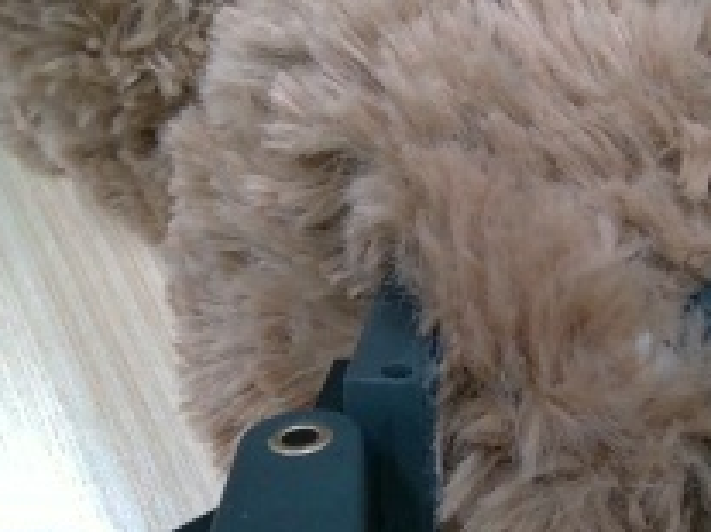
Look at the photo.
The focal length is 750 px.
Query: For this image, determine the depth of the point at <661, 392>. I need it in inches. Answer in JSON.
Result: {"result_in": 3.0}
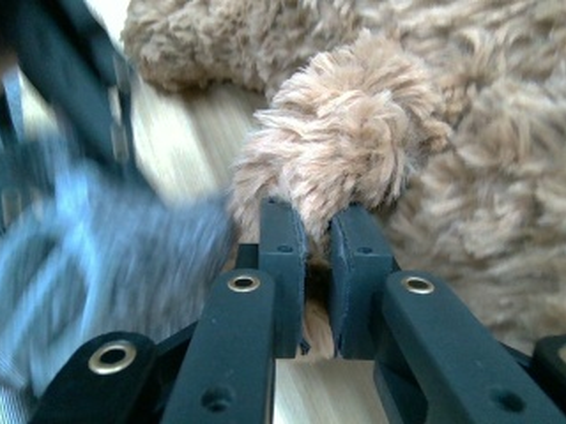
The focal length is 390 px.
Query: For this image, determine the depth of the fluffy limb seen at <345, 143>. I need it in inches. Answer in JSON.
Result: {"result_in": 4.0}
